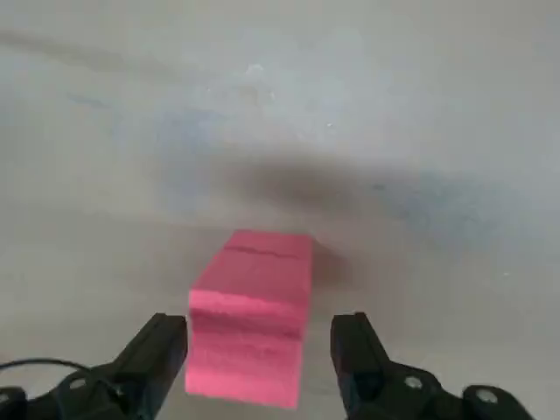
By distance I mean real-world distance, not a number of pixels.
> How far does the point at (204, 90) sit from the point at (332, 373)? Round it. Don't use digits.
twenty-six centimetres
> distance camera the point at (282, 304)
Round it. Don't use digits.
sixteen centimetres
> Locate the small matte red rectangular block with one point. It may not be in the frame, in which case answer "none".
(252, 314)
